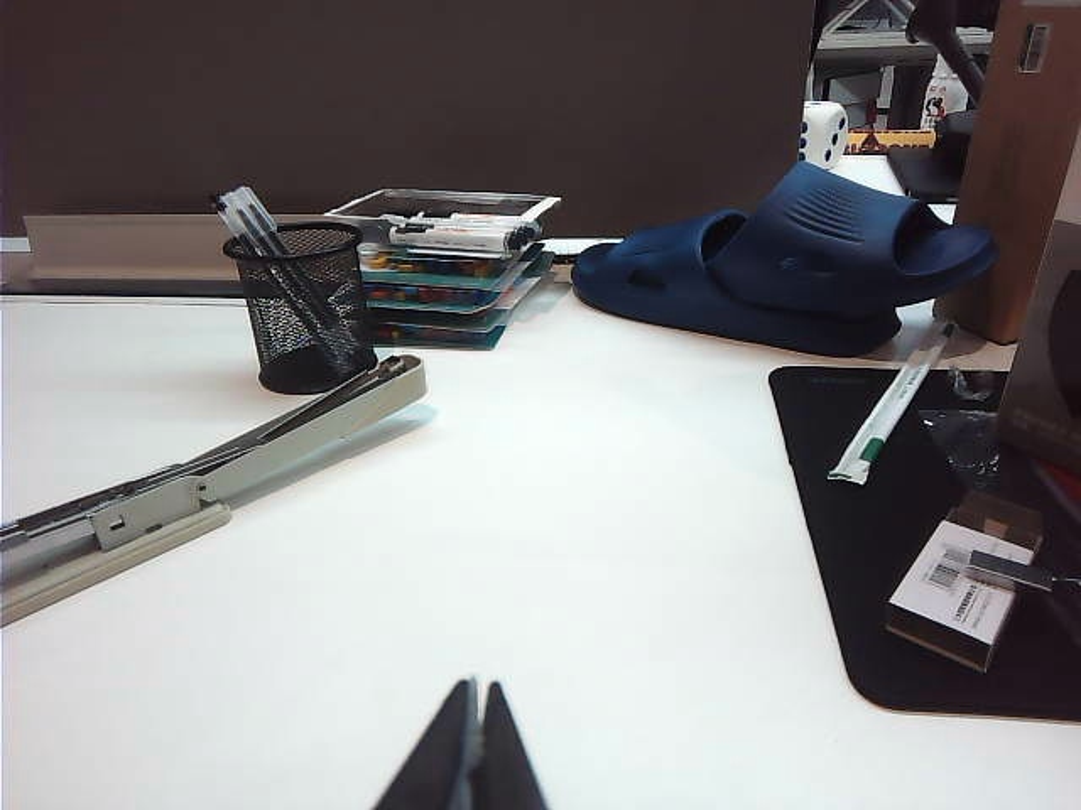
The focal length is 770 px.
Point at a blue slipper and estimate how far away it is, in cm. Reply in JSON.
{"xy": [794, 260], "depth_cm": 53.7}
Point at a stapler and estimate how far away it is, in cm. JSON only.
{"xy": [205, 481], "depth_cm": 39.5}
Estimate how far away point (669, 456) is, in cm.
44.1
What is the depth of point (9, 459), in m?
0.469
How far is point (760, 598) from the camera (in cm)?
33.6
